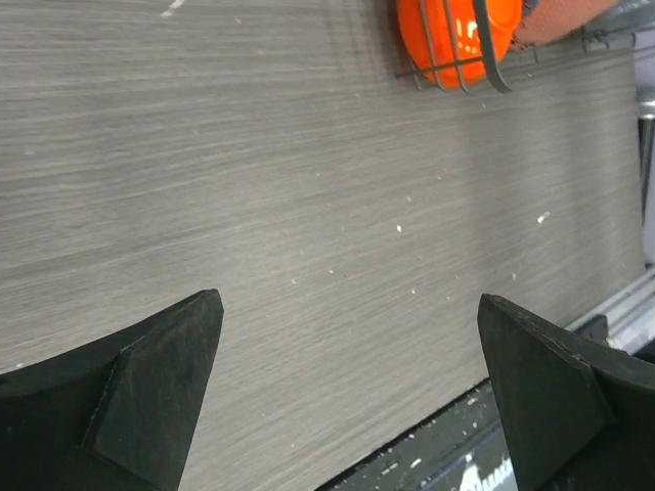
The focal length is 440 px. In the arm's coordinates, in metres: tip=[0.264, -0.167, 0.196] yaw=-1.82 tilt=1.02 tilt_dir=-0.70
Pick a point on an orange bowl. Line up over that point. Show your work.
Orange bowl: at (441, 45)
Going straight down, the gripper lands at: (193, 273)
Offset right in the picture ≈ 0.172 m
Offset up in the picture ≈ 0.178 m
Picture right, in the arm's axes = (cos(yaw), sin(yaw)) = (cos(-1.82), sin(-1.82)) = (-0.247, -0.969)
Picture up, in the arm's axes = (-sin(yaw), cos(yaw)) = (0.969, -0.247)
Move = offset right * picture right + offset up * picture up = 0.172 * (-0.247, -0.969) + 0.178 * (0.969, -0.247) = (0.130, -0.211) m
Goal = tip + move = (0.264, -0.167) + (0.130, -0.211) = (0.394, -0.378) m
Distance to move = sqrt(0.130^2 + (-0.211)^2) = 0.248 m
Already lined up (within 0.02 m)? 0.248 >= 0.02, so no
